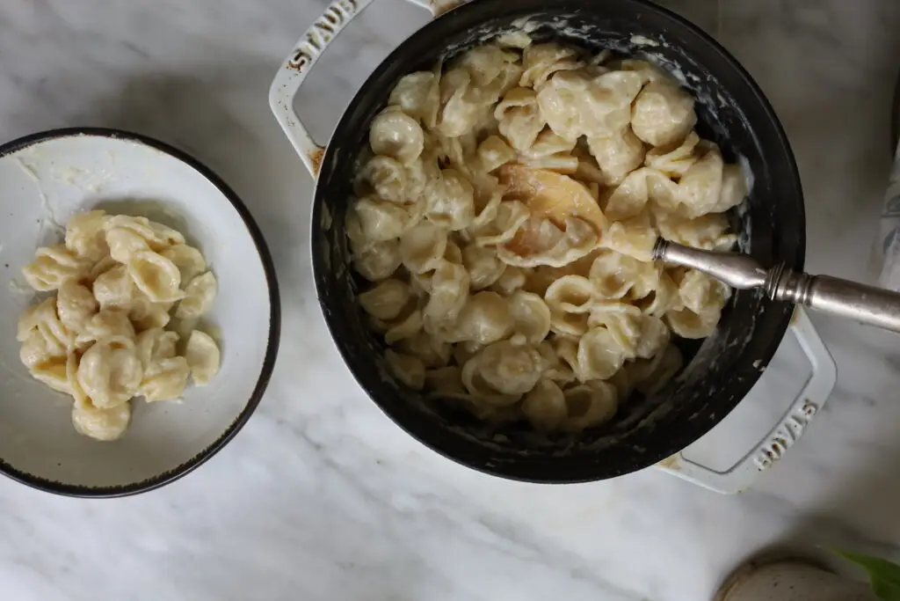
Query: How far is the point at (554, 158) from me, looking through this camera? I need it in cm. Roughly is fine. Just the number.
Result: 50
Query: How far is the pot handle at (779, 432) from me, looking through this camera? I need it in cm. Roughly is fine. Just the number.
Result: 51
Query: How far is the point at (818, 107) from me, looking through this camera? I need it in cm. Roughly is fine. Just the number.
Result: 53
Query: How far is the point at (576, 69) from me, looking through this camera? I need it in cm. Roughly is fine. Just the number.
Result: 48
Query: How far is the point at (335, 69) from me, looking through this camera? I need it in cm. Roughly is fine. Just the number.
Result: 52
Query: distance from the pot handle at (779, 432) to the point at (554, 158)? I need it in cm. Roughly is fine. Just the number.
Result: 17
